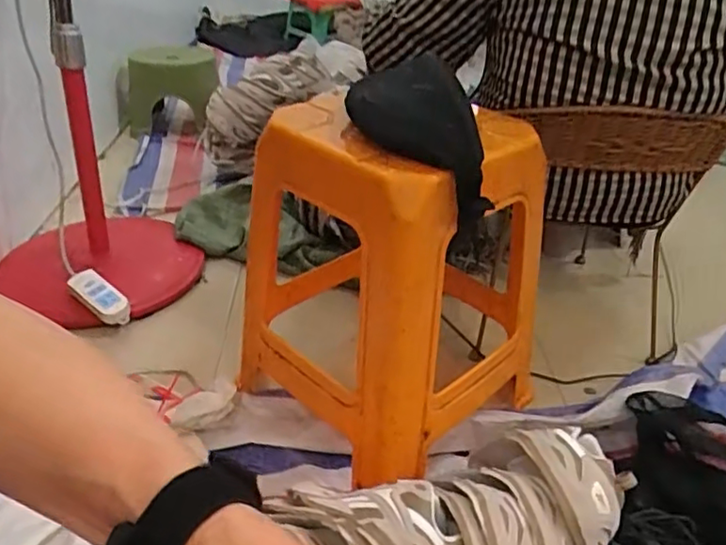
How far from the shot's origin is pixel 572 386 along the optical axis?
3.598 feet

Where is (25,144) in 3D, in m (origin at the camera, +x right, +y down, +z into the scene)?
(-0.632, -0.241, 1.212)

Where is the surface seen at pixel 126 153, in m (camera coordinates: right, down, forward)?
(-0.632, -0.318, 1.713)

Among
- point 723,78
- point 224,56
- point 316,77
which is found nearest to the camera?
point 723,78

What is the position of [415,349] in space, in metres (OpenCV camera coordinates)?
(0.066, 0.096, 0.774)

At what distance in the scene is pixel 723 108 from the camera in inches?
34.54

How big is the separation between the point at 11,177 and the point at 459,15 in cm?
88.1

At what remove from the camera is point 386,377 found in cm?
80.1

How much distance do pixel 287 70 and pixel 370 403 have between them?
0.958 metres

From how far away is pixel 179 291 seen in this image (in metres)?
1.298

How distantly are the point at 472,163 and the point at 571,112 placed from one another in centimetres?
25.1

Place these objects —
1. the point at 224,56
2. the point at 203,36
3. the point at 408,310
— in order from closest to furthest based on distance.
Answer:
the point at 408,310, the point at 224,56, the point at 203,36

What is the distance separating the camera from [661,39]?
2.759 ft

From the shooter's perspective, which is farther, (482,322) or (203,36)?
(203,36)

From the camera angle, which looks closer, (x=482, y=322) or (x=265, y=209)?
(x=265, y=209)

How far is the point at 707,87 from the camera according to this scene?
2.747 ft

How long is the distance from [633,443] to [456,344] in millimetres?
358

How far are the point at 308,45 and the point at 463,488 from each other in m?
1.835

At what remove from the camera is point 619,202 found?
98.5 cm

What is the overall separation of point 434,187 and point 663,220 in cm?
55.6

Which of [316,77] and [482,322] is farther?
[316,77]

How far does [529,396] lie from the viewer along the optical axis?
1.046 meters

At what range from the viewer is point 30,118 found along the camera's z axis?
119.9 centimetres
